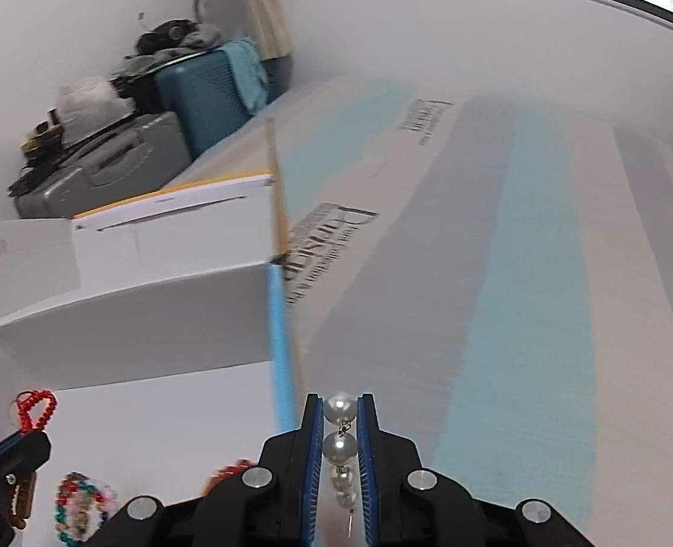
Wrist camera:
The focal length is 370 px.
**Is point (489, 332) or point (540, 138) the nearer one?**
point (489, 332)

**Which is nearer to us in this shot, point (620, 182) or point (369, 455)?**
point (369, 455)

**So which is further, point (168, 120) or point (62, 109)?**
point (168, 120)

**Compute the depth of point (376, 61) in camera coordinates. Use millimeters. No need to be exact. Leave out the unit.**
1065

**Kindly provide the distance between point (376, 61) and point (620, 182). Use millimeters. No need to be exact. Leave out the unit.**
813

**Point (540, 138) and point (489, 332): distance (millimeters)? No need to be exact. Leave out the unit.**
660

